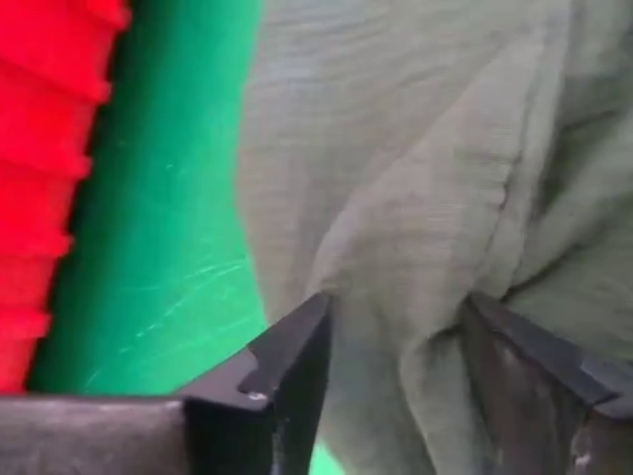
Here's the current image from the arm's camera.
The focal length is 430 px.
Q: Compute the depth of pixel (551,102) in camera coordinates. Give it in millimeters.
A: 98 millimeters
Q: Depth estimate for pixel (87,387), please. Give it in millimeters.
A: 175 millimeters
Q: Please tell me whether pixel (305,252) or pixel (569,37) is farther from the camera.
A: Pixel (305,252)
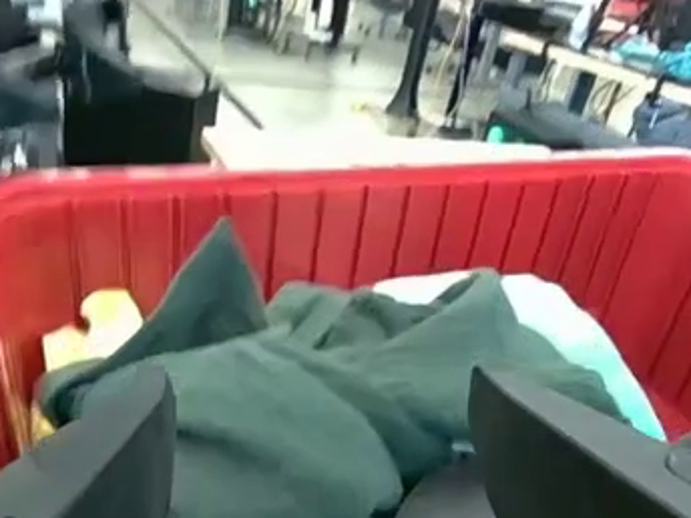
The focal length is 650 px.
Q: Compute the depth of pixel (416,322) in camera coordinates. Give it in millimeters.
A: 257 millimeters
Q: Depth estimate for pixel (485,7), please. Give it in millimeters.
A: 3357 millimeters
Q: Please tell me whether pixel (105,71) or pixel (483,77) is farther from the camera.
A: Pixel (483,77)
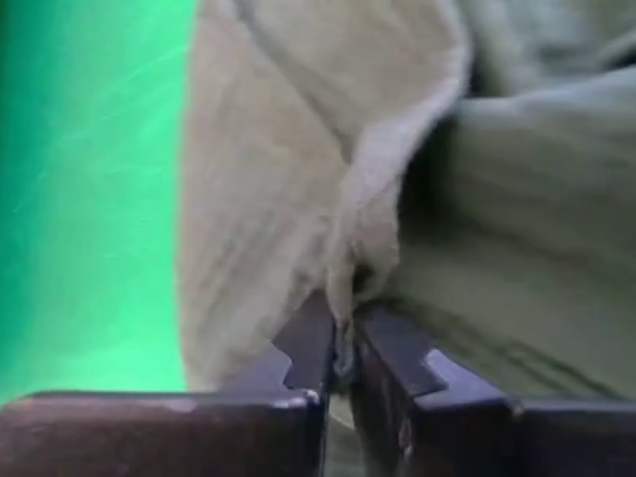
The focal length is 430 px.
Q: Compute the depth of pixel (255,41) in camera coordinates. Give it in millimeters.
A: 135 millimeters
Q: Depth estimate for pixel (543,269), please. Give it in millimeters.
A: 105 millimeters
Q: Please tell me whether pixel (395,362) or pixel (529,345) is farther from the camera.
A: Pixel (529,345)
